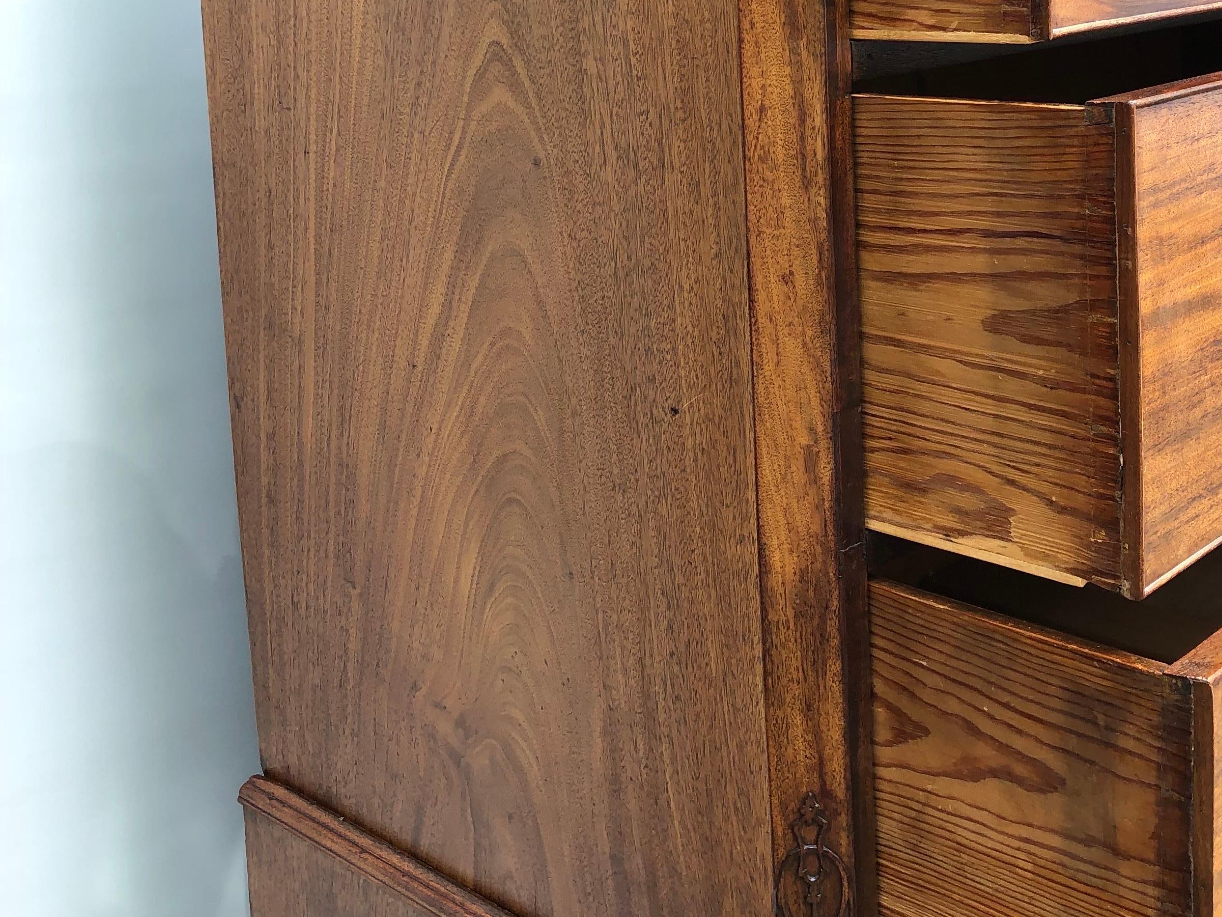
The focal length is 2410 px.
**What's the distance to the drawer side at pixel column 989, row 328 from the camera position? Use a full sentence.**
From the viewpoint of this photo, the drawer side at pixel column 989, row 328 is 1.01 meters away.

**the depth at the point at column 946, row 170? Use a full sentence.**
The image puts the point at column 946, row 170 at a depth of 1.01 meters.

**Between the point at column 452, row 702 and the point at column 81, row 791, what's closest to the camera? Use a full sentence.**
Of the point at column 452, row 702 and the point at column 81, row 791, the lower depth value goes to the point at column 452, row 702.

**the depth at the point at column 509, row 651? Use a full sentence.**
The camera sees the point at column 509, row 651 at a depth of 1.21 meters.

